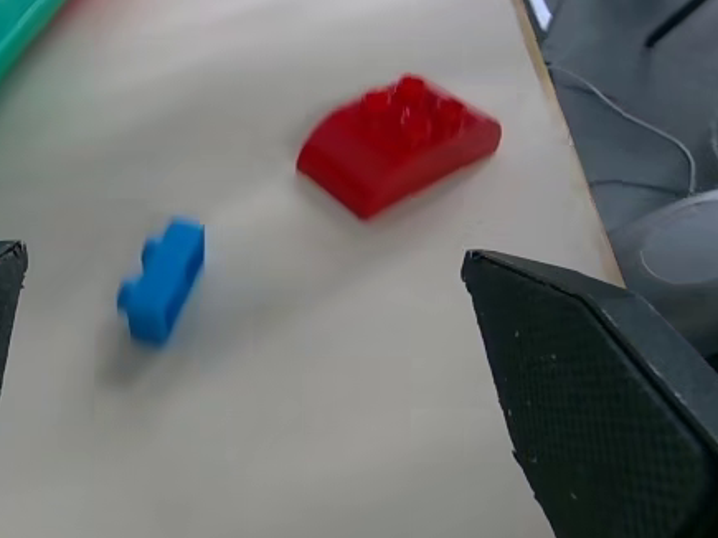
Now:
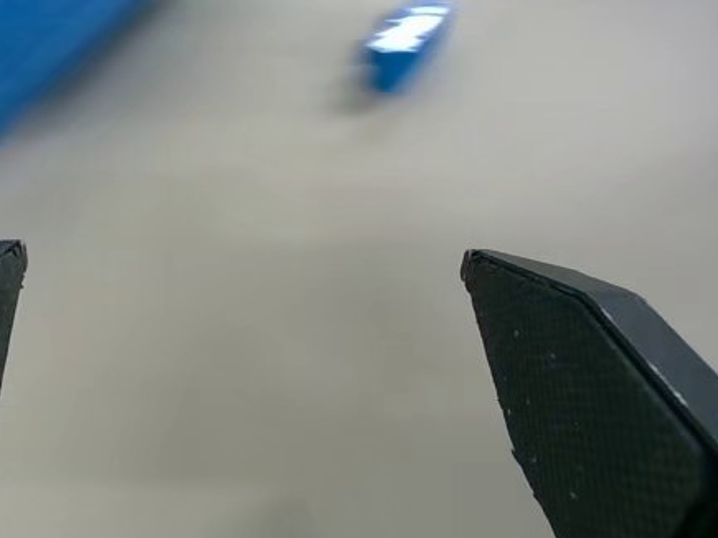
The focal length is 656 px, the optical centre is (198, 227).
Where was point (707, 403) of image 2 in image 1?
on the gripper
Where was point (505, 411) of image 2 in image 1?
on the gripper
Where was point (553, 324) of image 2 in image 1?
on the gripper
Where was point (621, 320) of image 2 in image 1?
on the gripper
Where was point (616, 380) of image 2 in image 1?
on the gripper
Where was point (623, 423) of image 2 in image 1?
on the gripper
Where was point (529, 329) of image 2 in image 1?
on the gripper
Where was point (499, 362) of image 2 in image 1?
on the gripper
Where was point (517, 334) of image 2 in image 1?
on the gripper
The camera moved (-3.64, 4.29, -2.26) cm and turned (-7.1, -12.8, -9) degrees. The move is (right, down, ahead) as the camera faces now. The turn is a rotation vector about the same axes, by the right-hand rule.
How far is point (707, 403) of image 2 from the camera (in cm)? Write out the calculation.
Match in image 1: it moves with the camera, so can't triangulate
Depth by eye ≈ 6.0 cm
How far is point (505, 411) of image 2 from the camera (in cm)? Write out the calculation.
Match in image 1: it moves with the camera, so can't triangulate
Depth by eye ≈ 8.9 cm
